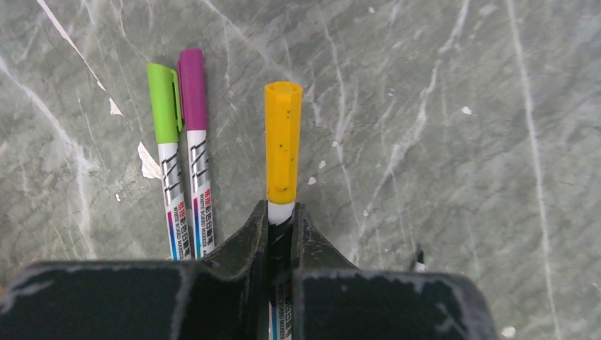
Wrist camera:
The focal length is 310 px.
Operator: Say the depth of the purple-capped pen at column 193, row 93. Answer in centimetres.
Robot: I'd estimate 16.0 cm.
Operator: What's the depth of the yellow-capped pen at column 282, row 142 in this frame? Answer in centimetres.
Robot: The camera is 9.8 cm from the yellow-capped pen at column 282, row 142.
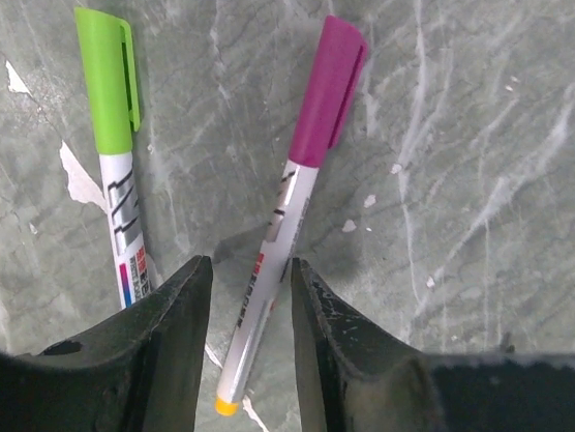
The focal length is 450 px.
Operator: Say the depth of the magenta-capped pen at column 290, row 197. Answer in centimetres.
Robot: I'd estimate 13.8 cm.
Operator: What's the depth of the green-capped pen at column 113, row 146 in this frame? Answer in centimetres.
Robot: The camera is 13.4 cm from the green-capped pen at column 113, row 146.
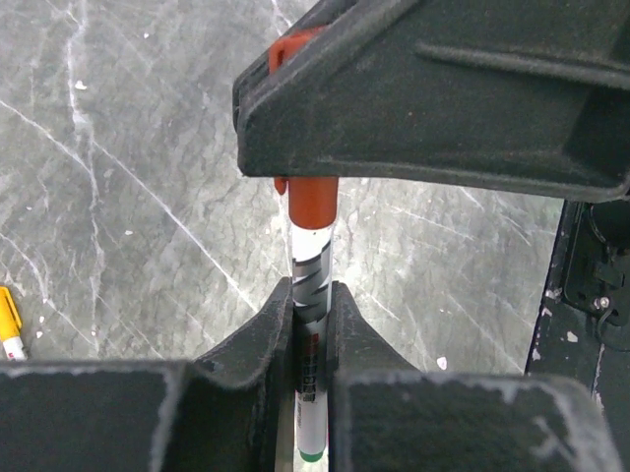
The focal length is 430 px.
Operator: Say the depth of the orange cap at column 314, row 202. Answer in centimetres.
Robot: I'd estimate 9.2 cm.
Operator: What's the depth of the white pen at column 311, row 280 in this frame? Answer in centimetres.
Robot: The camera is 10.5 cm from the white pen at column 311, row 280.
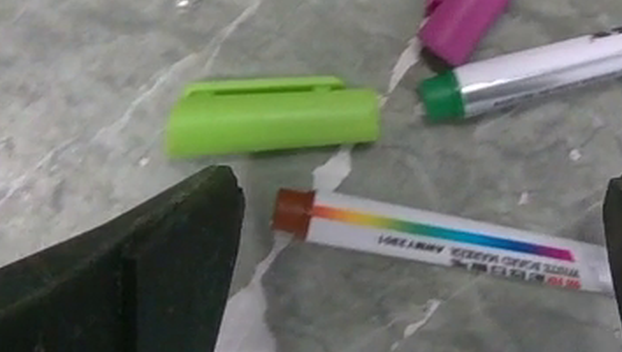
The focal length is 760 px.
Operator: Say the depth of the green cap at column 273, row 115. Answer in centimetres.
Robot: I'd estimate 15.6 cm.
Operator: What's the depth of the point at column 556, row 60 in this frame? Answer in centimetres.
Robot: The camera is 15.1 cm from the point at column 556, row 60.
